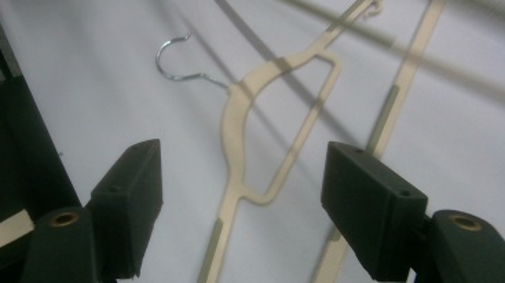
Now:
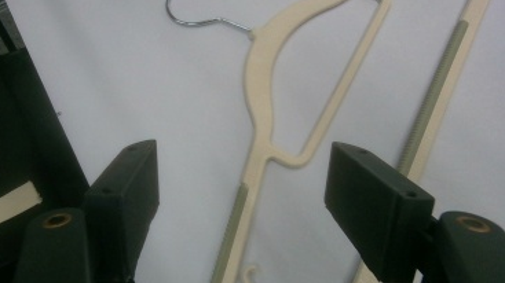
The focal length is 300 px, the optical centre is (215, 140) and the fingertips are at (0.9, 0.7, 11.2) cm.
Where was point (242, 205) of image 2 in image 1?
[217, 237]
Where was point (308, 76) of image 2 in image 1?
[274, 127]
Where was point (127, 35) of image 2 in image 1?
[121, 84]
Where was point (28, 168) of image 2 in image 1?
[23, 198]
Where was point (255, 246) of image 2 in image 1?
[228, 271]
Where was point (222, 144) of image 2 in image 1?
[201, 185]
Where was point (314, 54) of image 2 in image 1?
[279, 108]
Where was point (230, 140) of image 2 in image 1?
[208, 181]
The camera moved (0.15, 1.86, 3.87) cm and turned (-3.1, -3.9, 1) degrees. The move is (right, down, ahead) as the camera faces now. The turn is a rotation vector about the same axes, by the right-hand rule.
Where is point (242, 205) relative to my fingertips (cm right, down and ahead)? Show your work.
In image 1: (217, 237)
Lens distortion: small
Without the rotation = (217, 237) rotated by (3.1, 3.9, -1) degrees = (239, 219)
Disparity in y = 219 − 205 = 14 px
Pixels from centre = 219 − 140 = 79 px
Depth = (focal length × move down − pixels from centre × move ahead) ÷ disparity = (300 × 1.86 − 79 × 3.87) ÷ 14 = (558 − 305.73) ÷ 14 = 252.27 ÷ 14 = 18.0 cm
Right of the camera = (x − centre x) × depth ÷ focal length = (242 − 215) × 18.0 ÷ 300 = 1.6 cm
Down from the camera = (y − centre y) × depth ÷ focal length = (205 − 140) × 18.0 ÷ 300 = 3.9 cm
Offset = (right, down, depth) − fingertips = (1.6, 3.9, 18.0) − (0.9, 0.7, 11.2) = (0.7, 3.2, 6.8) cm
Would the fingertips close on that exact spot? no
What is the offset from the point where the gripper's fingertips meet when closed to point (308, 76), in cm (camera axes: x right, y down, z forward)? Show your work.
In image 1: (274, 127)
Lens distortion: small
Without the rotation = (274, 127) rotated by (3.1, 3.9, -1) degrees = (295, 109)
Disparity in y = 109 − 76 = 33 px
Pixels from centre = 109 − 140 = -31 px
Depth = (focal length × move down − pixels from centre × move ahead) ÷ disparity = (300 × 1.86 − (-31) × 3.87) ÷ 33 = (558 − (-119.97)) ÷ 33 = 677.97 ÷ 33 = 20.5 cm
Right of the camera = (x − centre x) × depth ÷ focal length = (308 − 215) × 20.5 ÷ 300 = 6.4 cm
Down from the camera = (y − centre y) × depth ÷ focal length = (76 − 140) × 20.5 ÷ 300 = -4.4 cm
Offset = (right, down, depth) − fingertips = (6.4, -4.4, 20.5) − (0.9, 0.7, 11.2) = (5.5, -5.1, 9.3) cm
Would the fingertips close on that exact spot? no
